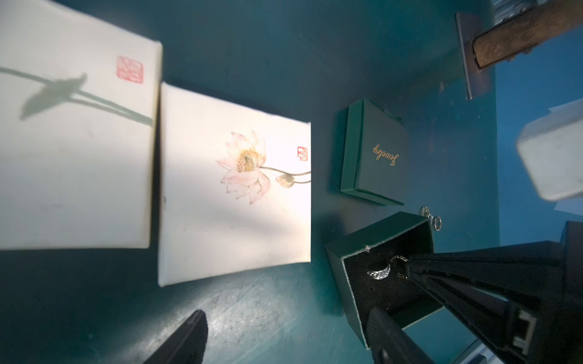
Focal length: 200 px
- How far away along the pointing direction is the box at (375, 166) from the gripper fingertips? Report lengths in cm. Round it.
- 12 cm forward.
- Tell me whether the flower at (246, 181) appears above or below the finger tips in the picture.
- The flower at (246, 181) appears above the finger tips in the picture.
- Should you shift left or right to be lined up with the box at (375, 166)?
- I'd say right.
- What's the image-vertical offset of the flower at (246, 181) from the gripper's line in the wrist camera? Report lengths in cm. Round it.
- 4 cm up relative to the gripper axis.
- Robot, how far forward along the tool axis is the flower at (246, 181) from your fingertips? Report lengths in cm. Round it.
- Close to 4 cm.
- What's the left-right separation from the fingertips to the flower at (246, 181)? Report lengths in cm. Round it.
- Probably 2 cm left.
